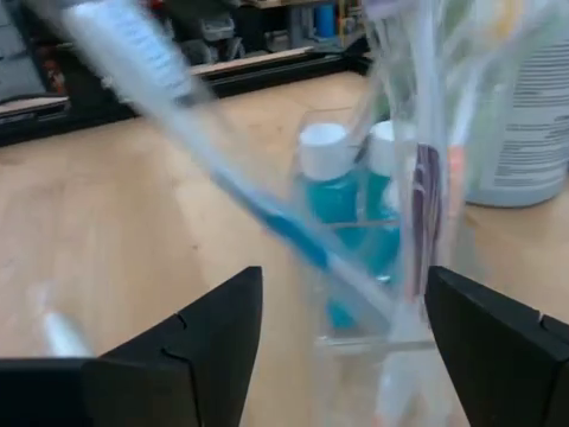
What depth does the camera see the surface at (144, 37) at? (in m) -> 0.095
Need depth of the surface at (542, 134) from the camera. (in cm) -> 23.5
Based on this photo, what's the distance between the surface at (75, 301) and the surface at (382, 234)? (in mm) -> 196
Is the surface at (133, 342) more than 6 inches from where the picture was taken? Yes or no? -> No.
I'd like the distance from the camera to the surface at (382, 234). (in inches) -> 6.5
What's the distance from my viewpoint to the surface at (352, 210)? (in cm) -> 18.1
